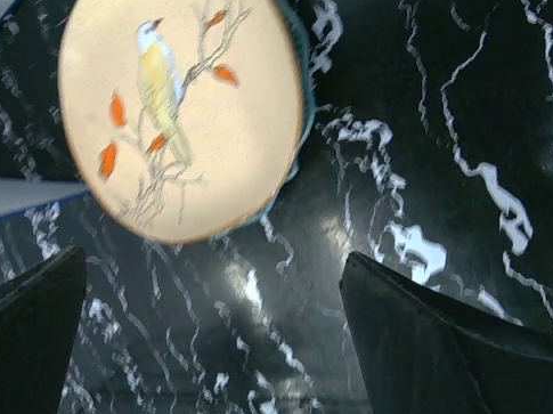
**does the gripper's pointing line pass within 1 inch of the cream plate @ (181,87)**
no

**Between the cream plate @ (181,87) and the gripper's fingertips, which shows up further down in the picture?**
the gripper's fingertips

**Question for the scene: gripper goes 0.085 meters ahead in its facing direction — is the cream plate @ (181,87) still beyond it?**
yes

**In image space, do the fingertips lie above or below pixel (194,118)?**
below

